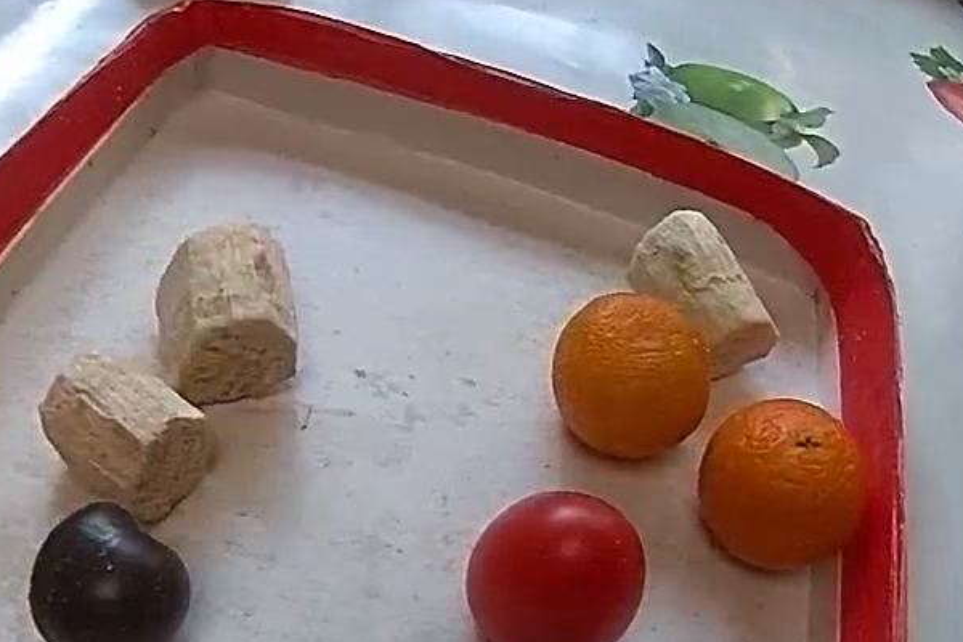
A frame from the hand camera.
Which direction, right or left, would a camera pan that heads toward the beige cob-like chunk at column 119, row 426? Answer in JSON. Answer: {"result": "left"}
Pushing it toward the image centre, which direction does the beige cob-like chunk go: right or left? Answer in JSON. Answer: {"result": "right"}
